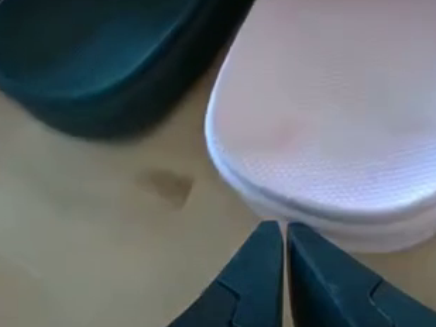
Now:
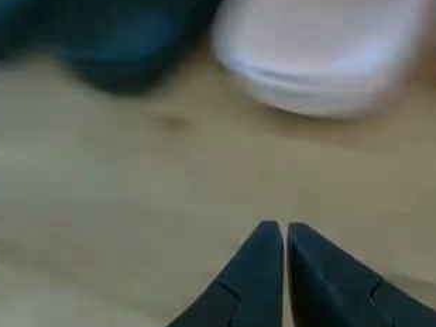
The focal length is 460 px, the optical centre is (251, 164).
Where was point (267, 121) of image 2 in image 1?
hidden
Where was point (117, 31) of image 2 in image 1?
[85, 55]
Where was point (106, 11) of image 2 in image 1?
[71, 25]
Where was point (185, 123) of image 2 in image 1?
[180, 183]
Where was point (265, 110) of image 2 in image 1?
hidden
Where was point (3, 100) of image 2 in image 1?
out of view
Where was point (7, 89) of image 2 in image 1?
out of view
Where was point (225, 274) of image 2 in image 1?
on the gripper
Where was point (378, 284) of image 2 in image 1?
on the gripper
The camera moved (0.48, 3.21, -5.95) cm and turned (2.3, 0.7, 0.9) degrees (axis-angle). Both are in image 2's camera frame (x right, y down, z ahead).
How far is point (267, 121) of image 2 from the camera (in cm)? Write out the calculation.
Match in image 1: hidden, so can't triangulate
Estimated depth ≈ 20.2 cm
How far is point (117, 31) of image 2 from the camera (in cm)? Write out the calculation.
Match in image 1: (85, 55)
Lens distortion: small
With the camera's turn undone = (85, 55) rotated by (-2.3, -0.7, -0.9) degrees = (79, 77)
Parallax in y = 77 − 31 = 46 px
Pixels from centre = 77 − 164 = -87 px
Depth = (focal length × move down − pixels from centre × move ahead) / parallax = (460 × 3.21 − (-87) × (-5.95)) / 46 = (1476.6 − 517.65) / 46 = 958.95 / 46 = 20.8 cm
